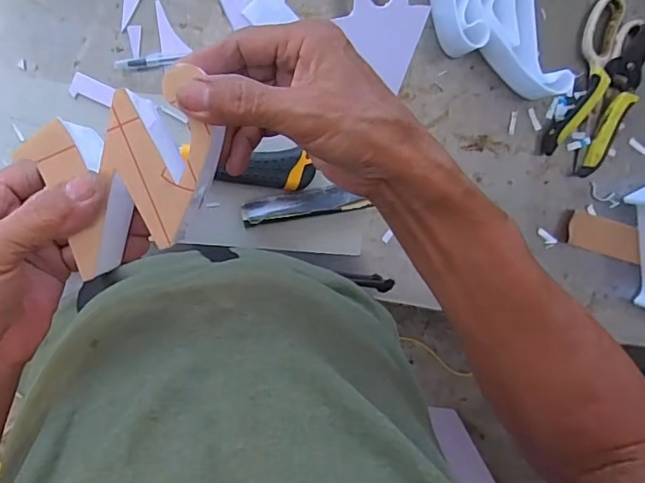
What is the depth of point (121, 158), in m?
0.252
